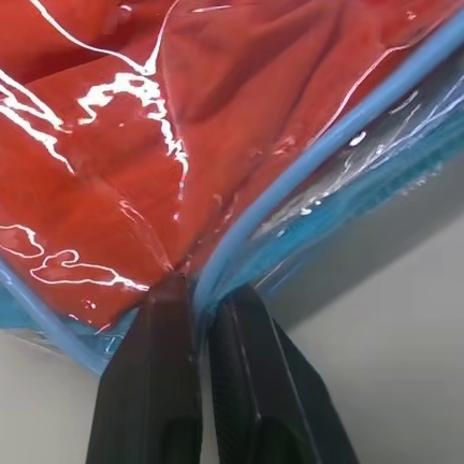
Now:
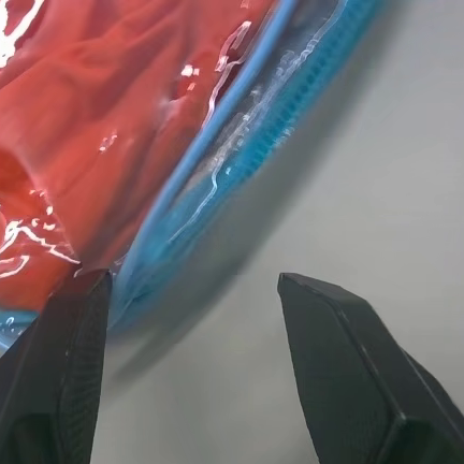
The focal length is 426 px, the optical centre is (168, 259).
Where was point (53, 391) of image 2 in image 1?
on the gripper
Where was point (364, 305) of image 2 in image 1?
on the gripper
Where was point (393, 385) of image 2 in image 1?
on the gripper
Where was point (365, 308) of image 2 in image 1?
on the gripper
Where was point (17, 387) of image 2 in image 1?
on the gripper
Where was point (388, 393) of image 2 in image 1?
on the gripper
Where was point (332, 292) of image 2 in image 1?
on the gripper
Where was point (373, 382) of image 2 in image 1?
on the gripper
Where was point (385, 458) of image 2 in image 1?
on the gripper
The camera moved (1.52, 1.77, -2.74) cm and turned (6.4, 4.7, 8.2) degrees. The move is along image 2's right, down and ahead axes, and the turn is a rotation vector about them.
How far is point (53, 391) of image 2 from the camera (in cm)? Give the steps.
In image 1: it moves with the camera, so can't triangulate
Estimated depth ≈ 6.1 cm
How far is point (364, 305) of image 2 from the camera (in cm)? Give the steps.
In image 1: it moves with the camera, so can't triangulate
Estimated depth ≈ 7.6 cm
